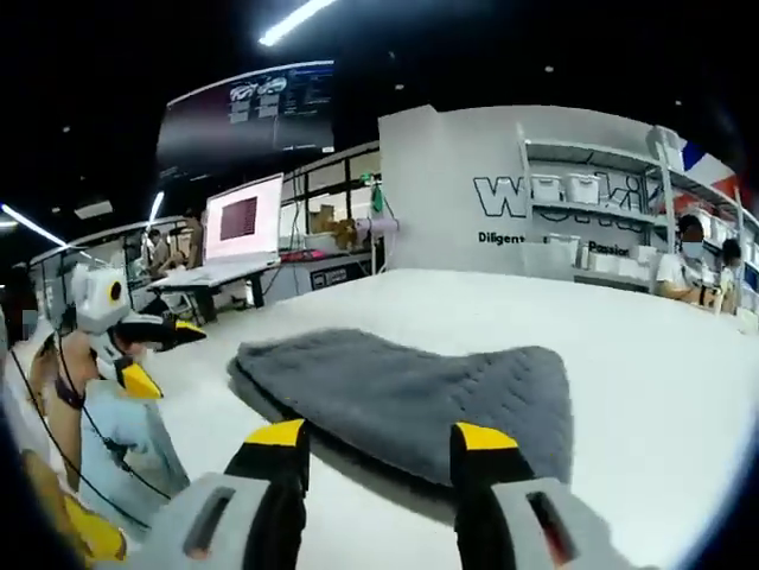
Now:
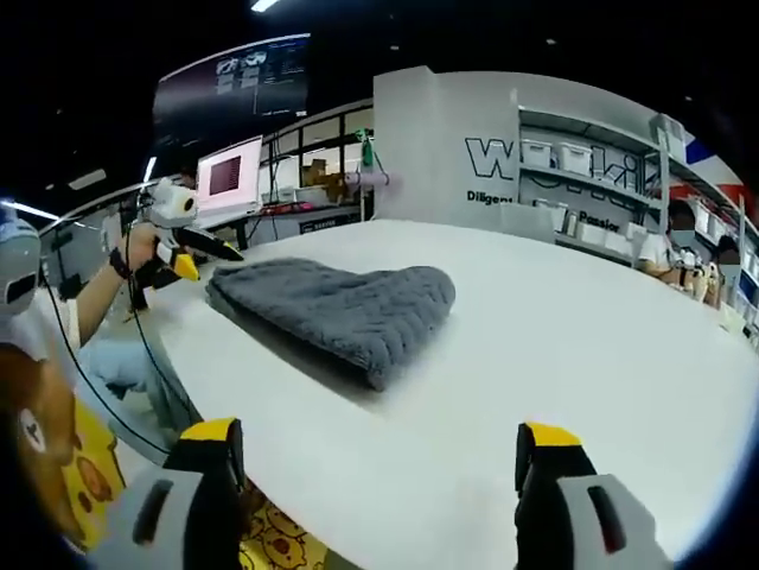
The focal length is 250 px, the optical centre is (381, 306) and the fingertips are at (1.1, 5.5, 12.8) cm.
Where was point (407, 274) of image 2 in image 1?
[521, 361]
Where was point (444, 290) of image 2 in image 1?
[564, 377]
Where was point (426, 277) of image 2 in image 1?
[547, 363]
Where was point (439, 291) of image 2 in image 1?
[562, 381]
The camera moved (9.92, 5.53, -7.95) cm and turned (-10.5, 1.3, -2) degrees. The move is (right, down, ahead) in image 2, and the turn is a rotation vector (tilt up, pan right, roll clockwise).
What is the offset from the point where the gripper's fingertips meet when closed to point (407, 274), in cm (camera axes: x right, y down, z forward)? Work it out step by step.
Match in image 1: (521, 361)
Lens distortion: too large to triangulate
Depth by eye ≈ 29.5 cm
Right of the camera = (x - centre x) × depth / focal length = (407 - 381) × 29.5 / 250 = 3.1 cm
Down from the camera = (y - centre y) × depth / focal length = (274 - 306) × 29.5 / 250 = -3.8 cm
Offset = (right, down, depth) - fingertips = (3.1, -3.8, 29.5) - (1.1, 5.5, 12.8) = (2.0, -9.3, 16.7) cm
Between the fingers? no
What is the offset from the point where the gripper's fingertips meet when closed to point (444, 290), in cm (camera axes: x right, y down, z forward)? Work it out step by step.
Match in image 1: (564, 377)
Lens distortion: too large to triangulate
Depth by eye ≈ 28.4 cm
Right of the camera ≈ 7.3 cm
Down from the camera ≈ -1.9 cm
Offset = (right, down, depth) - fingertips = (7.3, -1.9, 28.4) - (1.1, 5.5, 12.8) = (6.2, -7.4, 15.6) cm
Between the fingers? no
